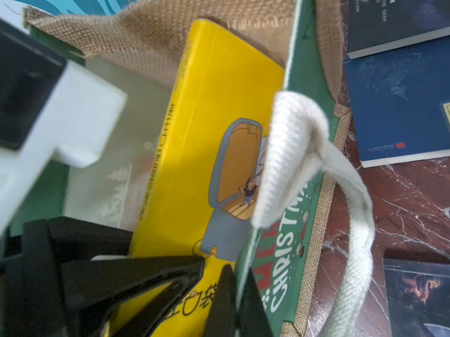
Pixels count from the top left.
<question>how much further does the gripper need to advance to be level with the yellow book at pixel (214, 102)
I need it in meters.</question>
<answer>0.048 m more.</answer>
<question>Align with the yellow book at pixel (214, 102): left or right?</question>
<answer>Left, I think.</answer>
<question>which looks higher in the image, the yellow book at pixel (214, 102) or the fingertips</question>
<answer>The yellow book at pixel (214, 102) is higher in the image.</answer>
